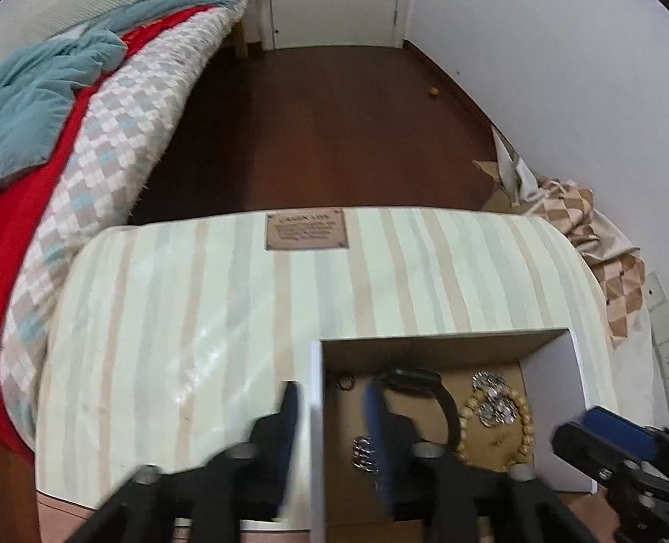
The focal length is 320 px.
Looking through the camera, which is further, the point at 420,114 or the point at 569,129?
the point at 420,114

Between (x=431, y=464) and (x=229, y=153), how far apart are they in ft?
3.887

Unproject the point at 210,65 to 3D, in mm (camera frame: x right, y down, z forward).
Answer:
(-760, -1330, 1595)

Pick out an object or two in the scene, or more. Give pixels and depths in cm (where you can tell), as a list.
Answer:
- striped cloth (222,308): 25.1 cm
- open white box (317,421): 14.5 cm
- brown label (306,229): 29.5 cm
- wooden bead bracelet (526,444)
- black watch (422,382): 19.7 cm

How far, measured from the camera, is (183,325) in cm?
24.1

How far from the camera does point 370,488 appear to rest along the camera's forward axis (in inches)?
7.15

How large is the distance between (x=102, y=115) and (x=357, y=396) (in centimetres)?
59.5

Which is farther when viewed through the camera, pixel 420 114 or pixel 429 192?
pixel 420 114

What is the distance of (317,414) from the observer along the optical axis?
146 mm

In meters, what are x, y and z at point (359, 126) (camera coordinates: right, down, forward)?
(0.102, -0.581, 1.176)

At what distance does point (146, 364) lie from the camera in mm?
221

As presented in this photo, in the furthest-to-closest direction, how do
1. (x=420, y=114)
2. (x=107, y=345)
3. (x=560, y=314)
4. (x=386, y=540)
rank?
(x=420, y=114) → (x=560, y=314) → (x=107, y=345) → (x=386, y=540)

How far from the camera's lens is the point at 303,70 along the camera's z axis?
1.500 m

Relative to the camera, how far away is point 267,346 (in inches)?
9.26

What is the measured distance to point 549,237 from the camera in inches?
12.06

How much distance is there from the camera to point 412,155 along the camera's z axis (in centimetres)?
109.3

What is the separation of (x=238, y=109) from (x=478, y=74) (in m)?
1.095

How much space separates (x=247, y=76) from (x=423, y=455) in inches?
72.90
